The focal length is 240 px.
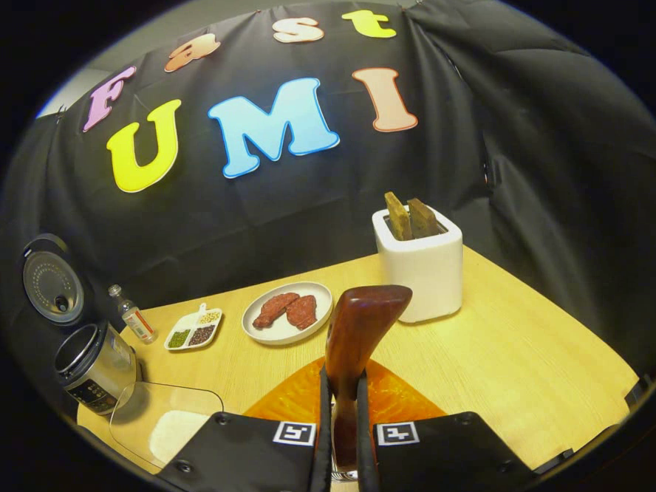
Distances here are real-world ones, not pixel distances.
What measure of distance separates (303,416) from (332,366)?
0.110 ft

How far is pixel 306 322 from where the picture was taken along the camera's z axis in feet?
1.333

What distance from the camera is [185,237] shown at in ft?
2.149

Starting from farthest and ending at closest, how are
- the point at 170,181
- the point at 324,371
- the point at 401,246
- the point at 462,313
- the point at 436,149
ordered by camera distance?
the point at 436,149 > the point at 170,181 > the point at 462,313 > the point at 401,246 > the point at 324,371

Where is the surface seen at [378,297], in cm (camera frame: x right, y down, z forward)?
(2.0, 2.3, 9.0)

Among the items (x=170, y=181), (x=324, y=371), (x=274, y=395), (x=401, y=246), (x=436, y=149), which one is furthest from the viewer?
(x=436, y=149)

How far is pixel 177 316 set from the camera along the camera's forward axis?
56.0 centimetres

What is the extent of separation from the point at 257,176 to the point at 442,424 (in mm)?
714

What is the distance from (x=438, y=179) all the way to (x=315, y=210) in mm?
440

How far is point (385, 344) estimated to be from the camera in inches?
12.70

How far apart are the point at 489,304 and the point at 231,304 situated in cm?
58.4

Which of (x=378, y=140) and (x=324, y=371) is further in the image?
(x=378, y=140)

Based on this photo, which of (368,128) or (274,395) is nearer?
(274,395)

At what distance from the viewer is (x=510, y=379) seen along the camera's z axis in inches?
7.09

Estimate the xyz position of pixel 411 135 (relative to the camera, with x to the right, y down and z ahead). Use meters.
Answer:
(0.267, -0.422, 0.673)

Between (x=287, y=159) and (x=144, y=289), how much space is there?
2.375 feet

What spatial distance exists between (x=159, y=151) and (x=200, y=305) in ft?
1.848

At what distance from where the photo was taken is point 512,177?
0.560 m

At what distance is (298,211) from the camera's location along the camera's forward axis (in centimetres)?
69.6

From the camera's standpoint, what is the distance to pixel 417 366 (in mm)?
266

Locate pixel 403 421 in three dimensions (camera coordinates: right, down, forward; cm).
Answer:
(2.9, 7.9, 6.6)

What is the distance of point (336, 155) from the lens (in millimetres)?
663

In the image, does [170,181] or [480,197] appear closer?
[170,181]
